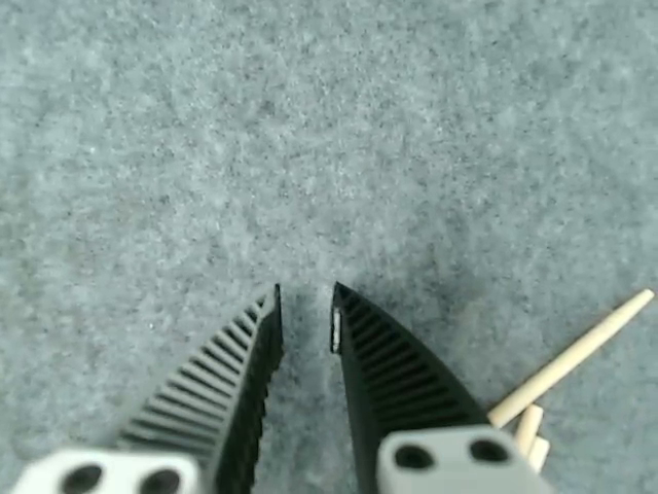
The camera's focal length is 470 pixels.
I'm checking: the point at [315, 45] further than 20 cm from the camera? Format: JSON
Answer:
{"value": false}
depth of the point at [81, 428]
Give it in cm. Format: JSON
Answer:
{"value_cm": 12.5}
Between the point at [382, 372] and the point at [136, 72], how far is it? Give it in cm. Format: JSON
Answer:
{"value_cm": 10.2}
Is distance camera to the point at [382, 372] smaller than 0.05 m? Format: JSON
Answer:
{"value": false}
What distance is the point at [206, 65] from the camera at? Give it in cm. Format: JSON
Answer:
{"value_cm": 13.1}
